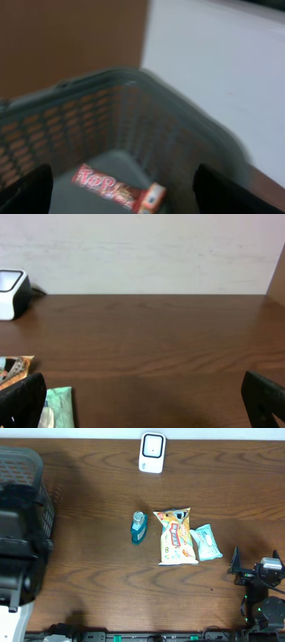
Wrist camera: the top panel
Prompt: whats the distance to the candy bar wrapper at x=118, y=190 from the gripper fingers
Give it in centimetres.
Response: Roughly 38.9 centimetres

